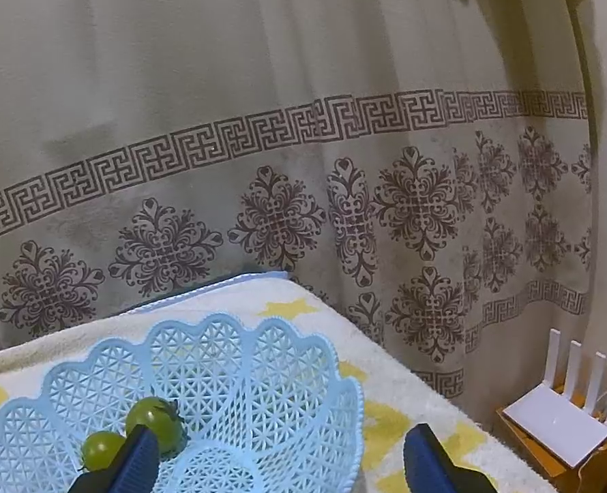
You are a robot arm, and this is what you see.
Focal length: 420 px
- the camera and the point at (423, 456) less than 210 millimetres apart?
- Yes
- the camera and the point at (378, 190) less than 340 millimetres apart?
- No
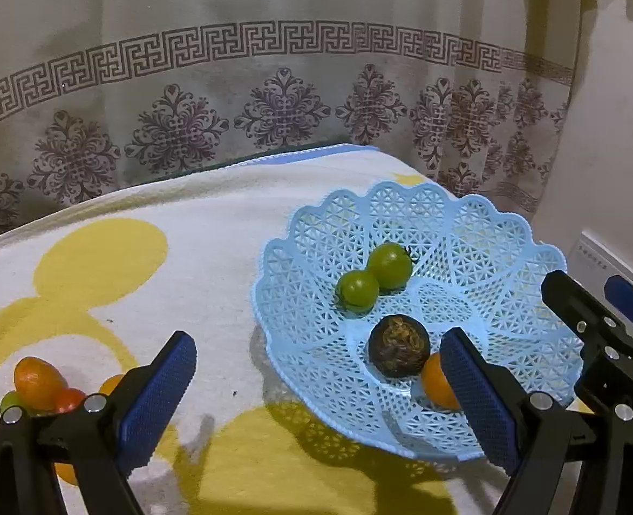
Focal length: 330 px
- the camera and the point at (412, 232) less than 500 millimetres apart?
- Yes
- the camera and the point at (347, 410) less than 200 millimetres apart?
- Yes
